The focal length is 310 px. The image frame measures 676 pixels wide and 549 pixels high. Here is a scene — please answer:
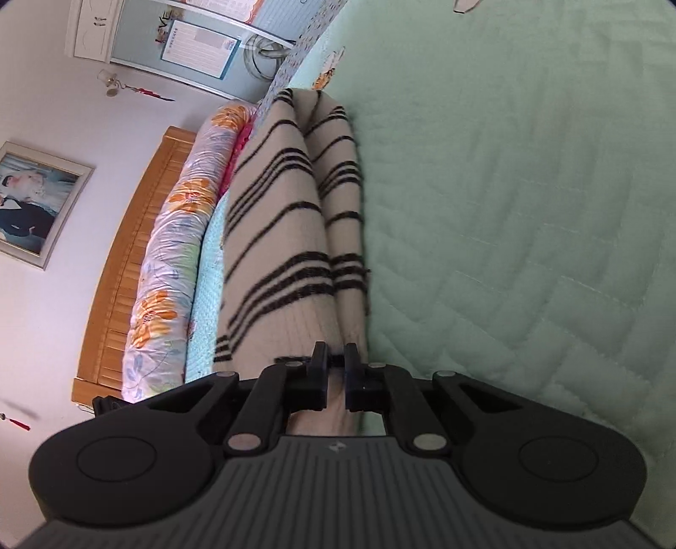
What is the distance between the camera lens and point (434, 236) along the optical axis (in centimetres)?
14.4

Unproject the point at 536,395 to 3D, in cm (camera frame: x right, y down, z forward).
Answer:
(6.2, 3.8, 8.0)

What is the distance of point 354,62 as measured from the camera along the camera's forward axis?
0.337 meters

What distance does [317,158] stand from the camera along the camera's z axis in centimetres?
24.6

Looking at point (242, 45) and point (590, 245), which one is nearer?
point (590, 245)

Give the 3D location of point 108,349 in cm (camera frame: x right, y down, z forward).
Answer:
(-105.9, 33.8, 112.1)

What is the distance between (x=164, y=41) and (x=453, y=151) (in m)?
2.861

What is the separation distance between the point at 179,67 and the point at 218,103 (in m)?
0.521

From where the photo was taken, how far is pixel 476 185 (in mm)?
127

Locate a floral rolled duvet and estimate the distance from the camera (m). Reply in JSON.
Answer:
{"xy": [169, 254], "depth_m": 1.041}

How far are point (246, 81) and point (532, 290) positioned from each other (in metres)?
2.823

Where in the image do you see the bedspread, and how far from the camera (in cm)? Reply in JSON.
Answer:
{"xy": [507, 211], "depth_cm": 10.9}

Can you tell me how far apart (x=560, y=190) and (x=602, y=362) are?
0.199 ft

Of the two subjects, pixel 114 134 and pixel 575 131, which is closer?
pixel 575 131

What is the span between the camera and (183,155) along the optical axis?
1.709 m

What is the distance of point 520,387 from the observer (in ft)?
0.282

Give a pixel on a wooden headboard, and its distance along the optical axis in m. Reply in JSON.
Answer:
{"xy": [123, 275], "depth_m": 1.285}

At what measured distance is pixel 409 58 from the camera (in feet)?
0.701

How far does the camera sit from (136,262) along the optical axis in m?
1.347

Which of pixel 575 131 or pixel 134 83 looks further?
pixel 134 83
